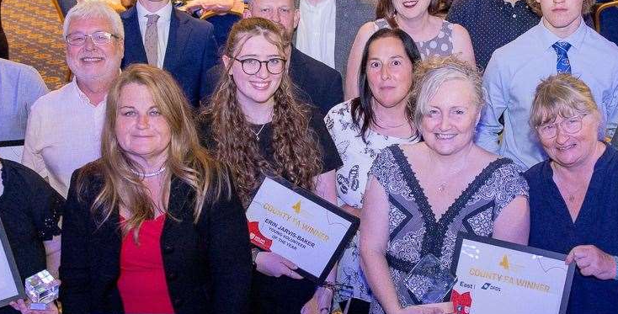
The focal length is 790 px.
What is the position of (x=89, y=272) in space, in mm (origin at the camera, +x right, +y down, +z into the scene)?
(-642, 337, 2344)

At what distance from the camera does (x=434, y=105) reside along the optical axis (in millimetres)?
2304

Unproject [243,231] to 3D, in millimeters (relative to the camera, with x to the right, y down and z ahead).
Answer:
(-198, 228, 2423)

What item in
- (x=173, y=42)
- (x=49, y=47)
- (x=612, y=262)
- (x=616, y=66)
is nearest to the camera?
(x=612, y=262)

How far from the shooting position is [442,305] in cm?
226

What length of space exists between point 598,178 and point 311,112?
99 cm

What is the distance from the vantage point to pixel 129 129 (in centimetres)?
232

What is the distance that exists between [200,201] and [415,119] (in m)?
0.69

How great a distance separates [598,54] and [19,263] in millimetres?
2175

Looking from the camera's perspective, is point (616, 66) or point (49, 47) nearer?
point (616, 66)

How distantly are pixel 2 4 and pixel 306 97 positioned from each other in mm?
9270

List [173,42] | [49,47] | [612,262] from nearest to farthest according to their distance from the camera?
[612,262], [173,42], [49,47]

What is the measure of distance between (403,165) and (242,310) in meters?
0.66

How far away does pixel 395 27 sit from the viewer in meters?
3.21

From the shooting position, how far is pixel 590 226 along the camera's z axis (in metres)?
2.22

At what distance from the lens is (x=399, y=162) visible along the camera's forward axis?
2423 mm

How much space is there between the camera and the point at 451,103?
2285 millimetres

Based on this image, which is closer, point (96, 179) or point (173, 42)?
point (96, 179)

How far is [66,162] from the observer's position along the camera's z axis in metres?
2.90

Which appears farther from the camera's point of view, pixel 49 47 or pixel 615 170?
pixel 49 47

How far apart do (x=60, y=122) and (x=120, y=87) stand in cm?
63

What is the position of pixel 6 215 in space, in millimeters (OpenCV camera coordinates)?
(-892, 171, 2360)

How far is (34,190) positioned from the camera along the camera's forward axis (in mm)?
2430
